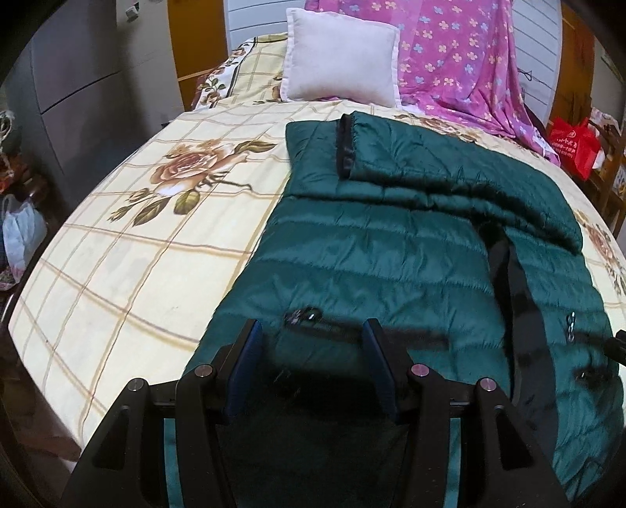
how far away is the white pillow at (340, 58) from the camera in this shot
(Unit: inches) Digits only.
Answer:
21.9
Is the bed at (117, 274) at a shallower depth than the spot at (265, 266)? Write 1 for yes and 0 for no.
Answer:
0
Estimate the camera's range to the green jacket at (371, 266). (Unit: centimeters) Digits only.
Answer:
17.6
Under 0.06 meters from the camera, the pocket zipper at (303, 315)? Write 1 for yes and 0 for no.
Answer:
0
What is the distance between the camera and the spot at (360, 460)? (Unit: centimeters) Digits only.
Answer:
9.1
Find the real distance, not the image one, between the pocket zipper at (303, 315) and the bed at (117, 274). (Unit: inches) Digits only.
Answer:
9.1
